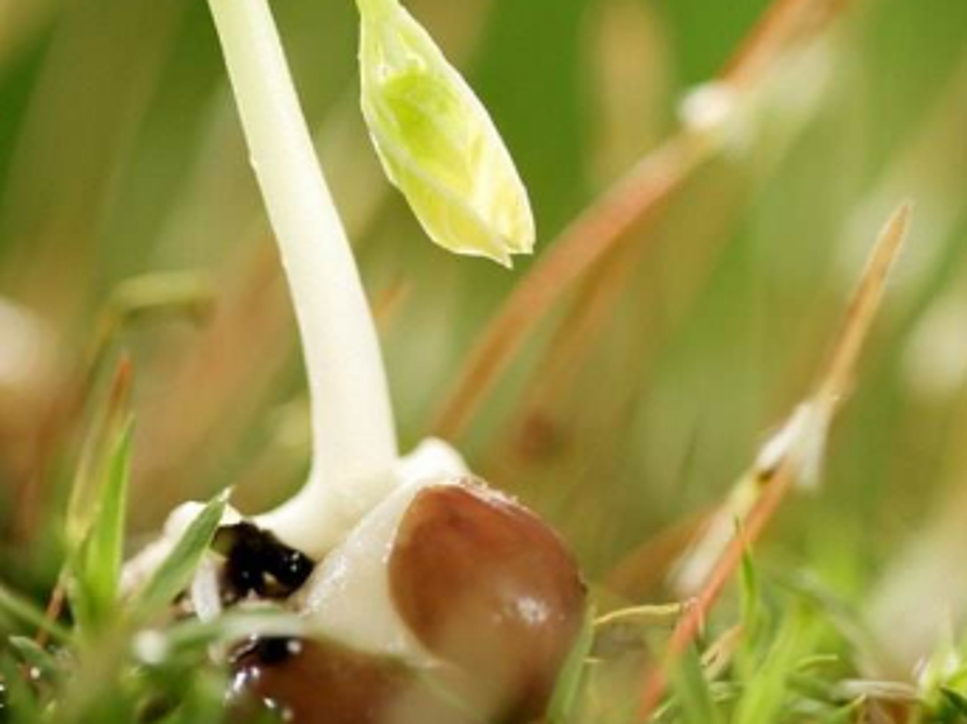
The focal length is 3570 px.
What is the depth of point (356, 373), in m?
0.122
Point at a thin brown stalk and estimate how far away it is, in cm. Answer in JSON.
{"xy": [734, 77], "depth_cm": 14.5}
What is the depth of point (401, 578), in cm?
11.4
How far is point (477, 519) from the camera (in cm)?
11.5
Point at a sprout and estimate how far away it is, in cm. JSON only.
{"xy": [300, 195], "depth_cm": 12.2}
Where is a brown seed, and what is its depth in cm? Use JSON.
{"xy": [489, 593], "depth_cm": 11.4}
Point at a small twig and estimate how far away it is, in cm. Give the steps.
Location: (790, 454)
Endpoints: (644, 719), (903, 207)
Apparent size = sqrt((903 - 644)^2 + (719 - 207)^2) = 574 px
Actual size: about 2.1 cm
Depth = focal length * actual size / apparent size = 3570 * 2.1 / 574 = 13.1 cm
